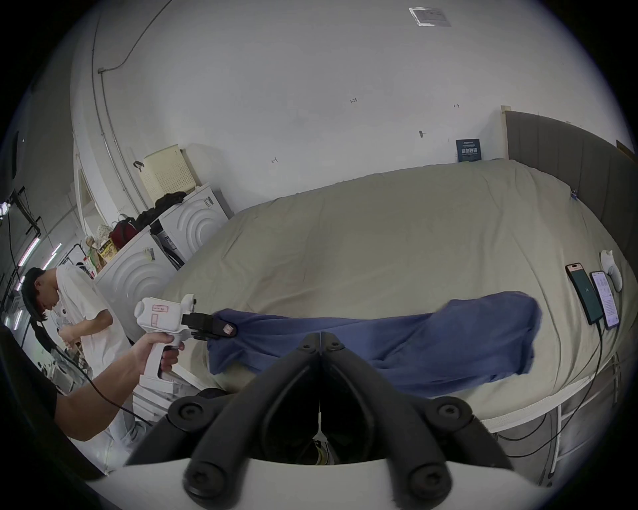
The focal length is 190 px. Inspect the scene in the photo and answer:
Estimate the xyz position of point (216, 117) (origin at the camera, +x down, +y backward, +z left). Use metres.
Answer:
(-1.058, -1.053, 0.785)

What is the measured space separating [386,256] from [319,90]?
1.078 metres

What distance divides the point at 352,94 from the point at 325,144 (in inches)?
14.46

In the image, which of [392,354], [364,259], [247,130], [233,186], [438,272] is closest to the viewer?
[392,354]

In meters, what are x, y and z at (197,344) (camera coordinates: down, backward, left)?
(0.255, -0.426, 0.346)

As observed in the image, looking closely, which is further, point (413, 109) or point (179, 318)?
point (413, 109)

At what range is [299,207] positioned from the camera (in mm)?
961

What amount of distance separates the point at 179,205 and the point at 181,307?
111.0cm

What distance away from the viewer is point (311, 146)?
1.095m

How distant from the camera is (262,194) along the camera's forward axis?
142.0 cm

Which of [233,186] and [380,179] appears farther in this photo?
[233,186]

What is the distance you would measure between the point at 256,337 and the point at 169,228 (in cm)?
111.8

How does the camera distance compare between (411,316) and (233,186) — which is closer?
(411,316)

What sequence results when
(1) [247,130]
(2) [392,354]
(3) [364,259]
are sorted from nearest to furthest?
(2) [392,354] → (3) [364,259] → (1) [247,130]

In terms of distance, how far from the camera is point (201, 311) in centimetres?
53.8

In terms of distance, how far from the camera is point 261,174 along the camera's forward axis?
131.3 centimetres

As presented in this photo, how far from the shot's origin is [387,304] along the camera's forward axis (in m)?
0.343

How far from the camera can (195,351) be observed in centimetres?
41.2

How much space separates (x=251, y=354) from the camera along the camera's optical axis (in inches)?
13.54

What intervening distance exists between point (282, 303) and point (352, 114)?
1.093 metres

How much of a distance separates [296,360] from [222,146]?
164.5 cm

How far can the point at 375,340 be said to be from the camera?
28.7cm

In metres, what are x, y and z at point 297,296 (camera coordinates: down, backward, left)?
(0.100, -0.451, 0.052)
